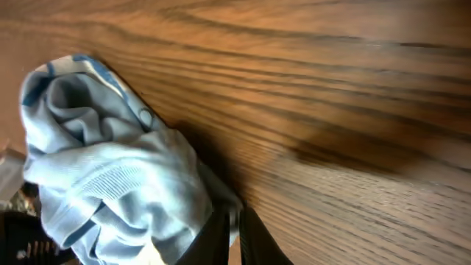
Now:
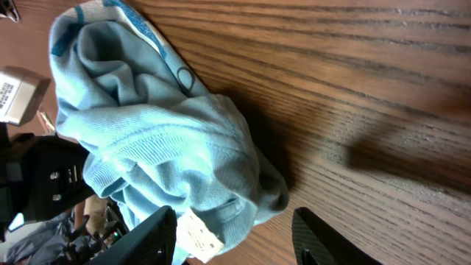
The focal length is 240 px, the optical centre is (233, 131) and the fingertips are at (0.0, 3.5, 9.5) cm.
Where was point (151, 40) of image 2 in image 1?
[114, 87]
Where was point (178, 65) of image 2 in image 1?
[139, 107]
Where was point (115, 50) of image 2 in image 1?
[83, 98]
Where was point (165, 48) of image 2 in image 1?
[126, 93]
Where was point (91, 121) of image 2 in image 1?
[56, 163]
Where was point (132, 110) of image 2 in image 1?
[93, 148]
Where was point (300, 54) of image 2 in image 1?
[250, 106]
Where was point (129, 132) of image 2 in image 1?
[90, 169]
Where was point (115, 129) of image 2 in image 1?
[77, 168]
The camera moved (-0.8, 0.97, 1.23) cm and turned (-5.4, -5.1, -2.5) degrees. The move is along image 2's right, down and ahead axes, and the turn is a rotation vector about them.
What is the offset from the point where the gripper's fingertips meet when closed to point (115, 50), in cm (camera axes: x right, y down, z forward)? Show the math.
Same point in image 1: (83, 98)
Lens distortion: small
Without the rotation = (83, 98) rotated by (5.4, 5.1, 2.5) degrees = (111, 71)
Disparity in y = 71 − 50 = 21 px
Pixels from centre = 71 − 131 = -60 px
Depth = (focal length × move down − pixels from centre × move ahead) ÷ disparity = (240 × 0.97 − (-60) × 1.23) ÷ 21 = (232.8 − (-73.8)) ÷ 21 = 306.6 ÷ 21 = 14.6 cm
Right of the camera = (x − centre x) × depth ÷ focal length = (115 − 233) × 14.6 ÷ 240 = -7.2 cm
Down from the camera = (y − centre y) × depth ÷ focal length = (50 − 131) × 14.6 ÷ 240 = -4.9 cm
From the fingertips = (right, down, depth) − fingertips = (-7.2, -4.9, 14.6) − (0.0, 3.5, 9.5) = (-7.2, -8.4, 5.1) cm
Between the fingers? no
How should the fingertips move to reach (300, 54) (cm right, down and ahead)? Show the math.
Same point in image 1: (250, 106)
Lens distortion: small
Without the rotation = (250, 106) rotated by (5.4, 5.1, 2.5) degrees = (274, 84)
Disparity in y = 84 − 54 = 30 px
Pixels from centre = 84 − 131 = -47 px
Depth = (focal length × move down − pixels from centre × move ahead) ÷ disparity = (240 × 0.97 − (-47) × 1.23) ÷ 30 = (232.8 − (-57.81)) ÷ 30 = 290.61 ÷ 30 = 9.7 cm
Right of the camera = (x − centre x) × depth ÷ focal length = (300 − 233) × 9.7 ÷ 240 = 2.7 cm
Down from the camera = (y − centre y) × depth ÷ focal length = (54 − 131) × 9.7 ÷ 240 = -3.1 cm
From the fingertips = (right, down, depth) − fingertips = (2.7, -3.1, 9.7) − (0.0, 3.5, 9.5) = (2.7, -6.6, 0.2) cm
Between the fingers? no
